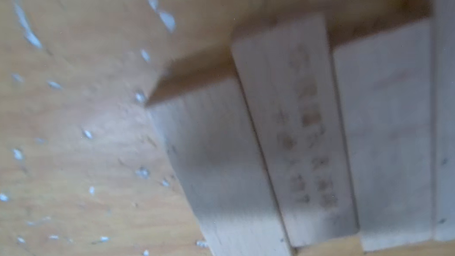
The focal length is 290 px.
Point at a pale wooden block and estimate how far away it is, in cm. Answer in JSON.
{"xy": [198, 115], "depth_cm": 8.3}
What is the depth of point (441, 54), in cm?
7.3
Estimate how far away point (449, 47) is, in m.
0.07
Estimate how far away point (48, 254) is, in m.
0.13
